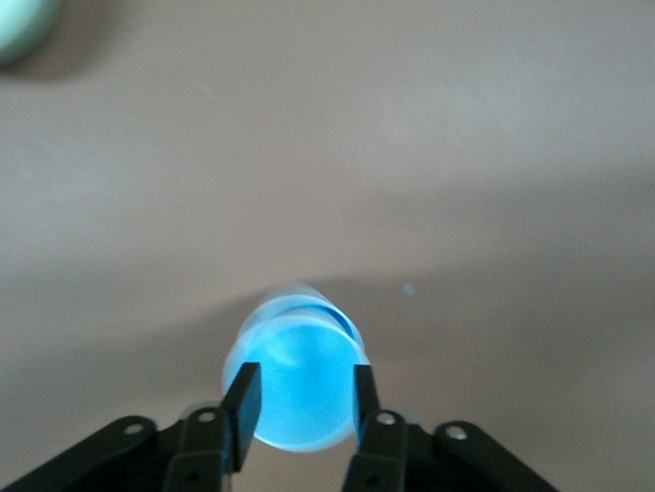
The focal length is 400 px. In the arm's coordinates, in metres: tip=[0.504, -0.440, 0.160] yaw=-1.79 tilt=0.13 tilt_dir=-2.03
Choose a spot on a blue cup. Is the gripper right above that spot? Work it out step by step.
Blue cup: at (296, 369)
Where the gripper would land: (295, 328)
Offset right in the image ≈ -0.001 m
Offset up in the image ≈ -0.024 m
Image right, in the arm's axes = (cos(yaw), sin(yaw)) = (cos(-1.79), sin(-1.79)) = (-0.217, -0.976)
Image up, in the arm's axes = (-sin(yaw), cos(yaw)) = (0.976, -0.217)
Move = offset right * image right + offset up * image up = -0.001 * (-0.217, -0.976) + (-0.024) * (0.976, -0.217) = (-0.023, 0.006) m
Goal = tip + move = (0.504, -0.440) + (-0.023, 0.006) = (0.481, -0.434) m
Length of the move = sqrt((-0.023)^2 + 0.006^2) = 0.024 m
Lined up (within 0.02 m)? 0.024 >= 0.02, so no
